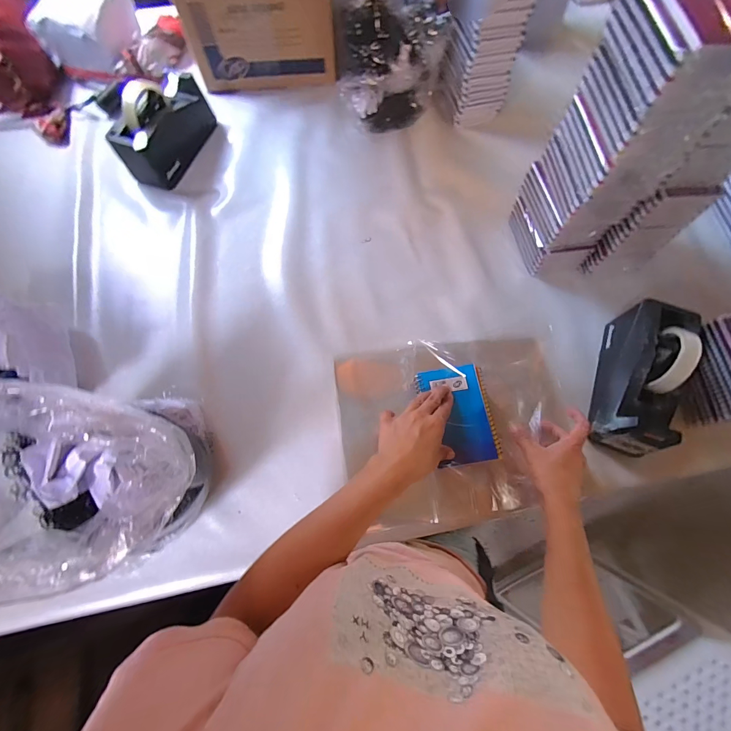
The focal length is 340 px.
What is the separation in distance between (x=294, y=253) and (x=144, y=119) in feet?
1.065

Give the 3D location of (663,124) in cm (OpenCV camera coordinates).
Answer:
(29.4, -23.7, 33.6)

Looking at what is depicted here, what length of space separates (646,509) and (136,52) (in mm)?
2090

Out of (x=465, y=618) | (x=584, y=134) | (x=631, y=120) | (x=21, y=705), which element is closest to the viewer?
(x=465, y=618)

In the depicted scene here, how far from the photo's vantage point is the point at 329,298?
1.871 feet

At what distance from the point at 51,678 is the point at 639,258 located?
4.393 ft

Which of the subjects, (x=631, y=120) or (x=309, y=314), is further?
(x=309, y=314)

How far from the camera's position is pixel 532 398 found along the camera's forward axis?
0.527 m

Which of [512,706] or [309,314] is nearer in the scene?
[512,706]

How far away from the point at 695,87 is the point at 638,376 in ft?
1.016

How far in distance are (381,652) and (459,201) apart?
2.180 feet

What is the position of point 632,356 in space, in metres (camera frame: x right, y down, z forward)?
(0.366, -0.013, 0.468)

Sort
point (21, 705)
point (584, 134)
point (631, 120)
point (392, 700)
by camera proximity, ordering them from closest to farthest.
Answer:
point (392, 700), point (631, 120), point (584, 134), point (21, 705)

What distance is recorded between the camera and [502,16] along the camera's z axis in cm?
54.3

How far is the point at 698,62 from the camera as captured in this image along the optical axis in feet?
0.936

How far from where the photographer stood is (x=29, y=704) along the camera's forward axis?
2.120 feet

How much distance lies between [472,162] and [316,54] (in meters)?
0.380

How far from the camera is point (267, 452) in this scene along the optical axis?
496 millimetres

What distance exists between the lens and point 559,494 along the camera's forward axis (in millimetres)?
389

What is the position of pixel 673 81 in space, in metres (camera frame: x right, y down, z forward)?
(0.272, -0.251, 0.301)

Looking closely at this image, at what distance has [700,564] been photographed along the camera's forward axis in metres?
1.285

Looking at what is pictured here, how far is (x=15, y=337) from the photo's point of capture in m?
0.404
